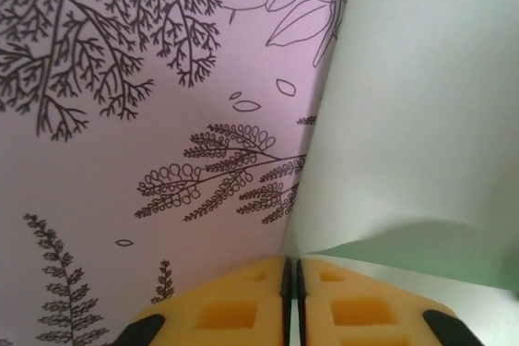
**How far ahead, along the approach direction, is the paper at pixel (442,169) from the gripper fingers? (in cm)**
Estimated 2.1 cm.

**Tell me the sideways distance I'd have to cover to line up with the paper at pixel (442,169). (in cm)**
4.3 cm to the right, more or less.

